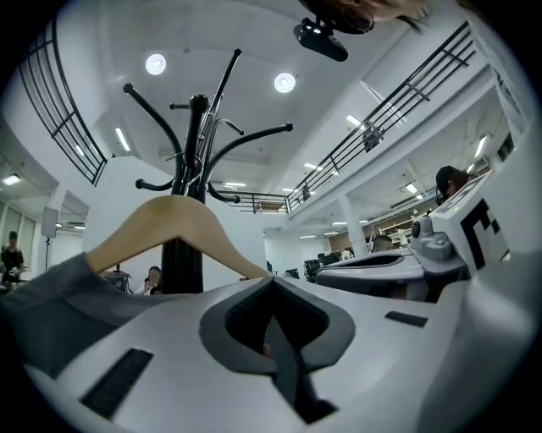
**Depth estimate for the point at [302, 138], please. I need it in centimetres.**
roughly 456.8 centimetres

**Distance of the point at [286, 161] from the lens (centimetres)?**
roughly 550.2 centimetres

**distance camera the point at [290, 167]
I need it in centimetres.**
roughly 541.3 centimetres

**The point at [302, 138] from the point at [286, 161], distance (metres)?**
roughly 1.272 metres

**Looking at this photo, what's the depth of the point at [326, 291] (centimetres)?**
roughly 7.4 centimetres

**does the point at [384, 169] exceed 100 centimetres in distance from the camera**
yes

